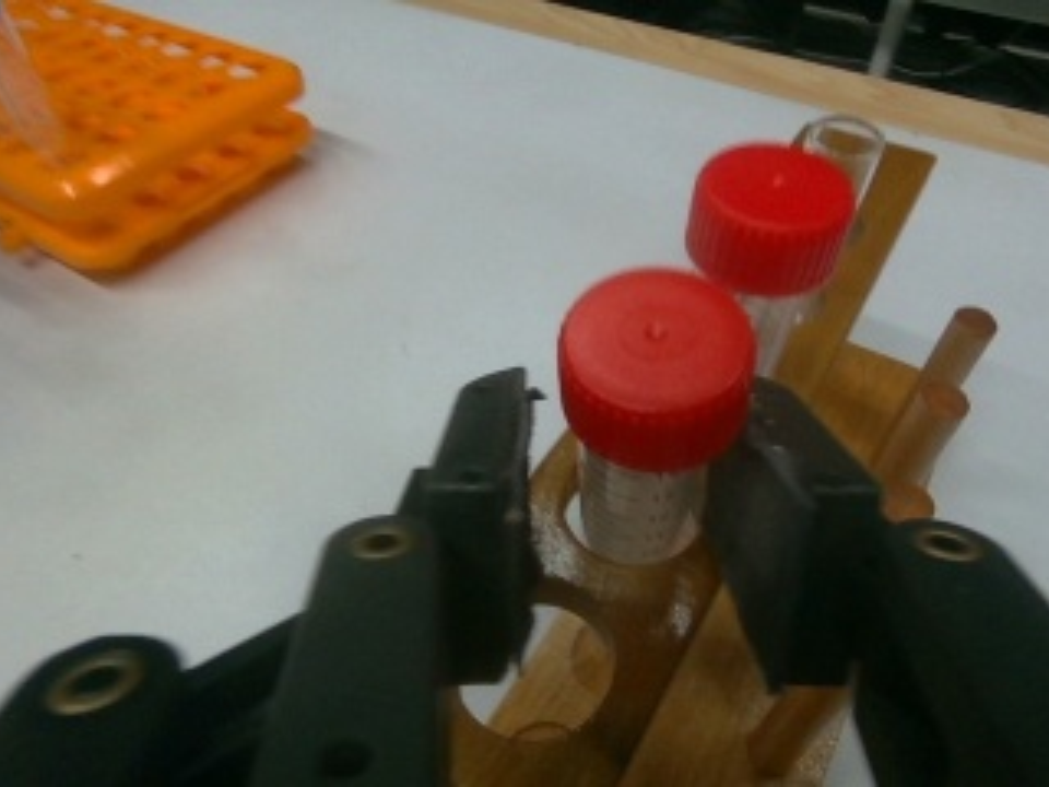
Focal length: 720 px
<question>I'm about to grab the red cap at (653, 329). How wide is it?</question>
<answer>About 1.6 centimetres</answer>
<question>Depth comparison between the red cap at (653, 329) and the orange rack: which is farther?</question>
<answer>The orange rack</answer>
